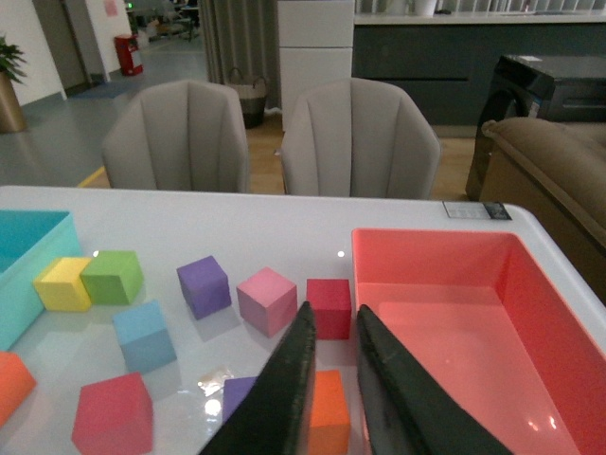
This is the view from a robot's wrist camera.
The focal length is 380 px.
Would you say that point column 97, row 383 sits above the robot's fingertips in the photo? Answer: no
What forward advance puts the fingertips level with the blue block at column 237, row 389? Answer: about 18.7 cm
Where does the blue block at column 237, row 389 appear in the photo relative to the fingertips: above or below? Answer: below
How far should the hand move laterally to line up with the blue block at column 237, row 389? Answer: 7.9 cm to the left
